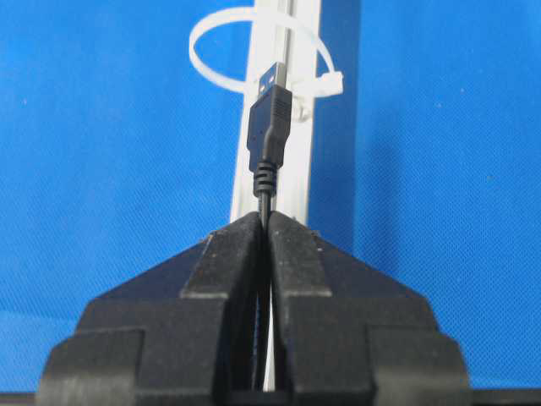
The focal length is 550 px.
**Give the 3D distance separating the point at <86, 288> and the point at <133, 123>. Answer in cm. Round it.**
About 8 cm.

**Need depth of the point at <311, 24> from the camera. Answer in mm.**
About 234 mm.

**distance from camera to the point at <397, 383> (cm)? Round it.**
About 7 cm.

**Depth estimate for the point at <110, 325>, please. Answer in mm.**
About 80 mm.

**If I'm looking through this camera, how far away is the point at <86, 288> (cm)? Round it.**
About 22 cm.

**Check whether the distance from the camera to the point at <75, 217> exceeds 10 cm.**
Yes.

